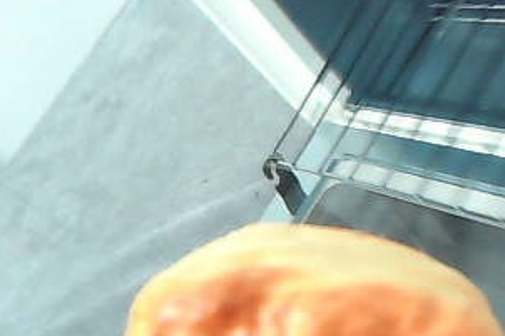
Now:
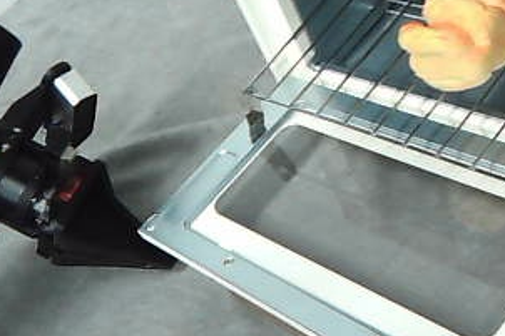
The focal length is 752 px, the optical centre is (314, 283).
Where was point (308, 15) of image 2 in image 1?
[333, 48]
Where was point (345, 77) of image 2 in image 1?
[386, 115]
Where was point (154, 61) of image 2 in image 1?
[197, 121]
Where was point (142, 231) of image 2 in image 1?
out of view
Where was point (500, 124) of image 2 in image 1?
out of view
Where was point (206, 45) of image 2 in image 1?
[247, 94]
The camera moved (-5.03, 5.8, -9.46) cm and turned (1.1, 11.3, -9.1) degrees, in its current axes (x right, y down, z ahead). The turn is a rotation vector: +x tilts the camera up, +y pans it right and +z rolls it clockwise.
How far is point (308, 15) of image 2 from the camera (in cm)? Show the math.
In image 1: (333, 48)
Lens distortion: small
With the camera's turn undone = (333, 48) rotated by (-1.1, -11.3, 9.1) degrees = (221, 56)
Parallax in x = 221 − 308 = -87 px
Pixels from centre = 221 − 314 = -93 px
Depth = (focal length × move right − pixels from centre × move ahead) ÷ parallax = (752 × (-5.03) − (-93) × (-9.46)) ÷ (-87) = (-3782.56 − 879.78) ÷ (-87) = -4662.34 ÷ (-87) = 53.6 cm
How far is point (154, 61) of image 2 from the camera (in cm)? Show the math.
In image 1: (197, 121)
Lens distortion: small
With the camera's turn undone = (197, 121) rotated by (-1.1, -11.3, 9.1) degrees = (68, 99)
Parallax in x = 68 − 154 = -86 px
Pixels from centre = 68 − 314 = -246 px
Depth = (focal length × move right − pixels from centre × move ahead) ÷ parallax = (752 × (-5.03) − (-246) × (-9.46)) ÷ (-86) = (-3782.56 − 2327.16) ÷ (-86) = -6109.72 ÷ (-86) = 71.0 cm
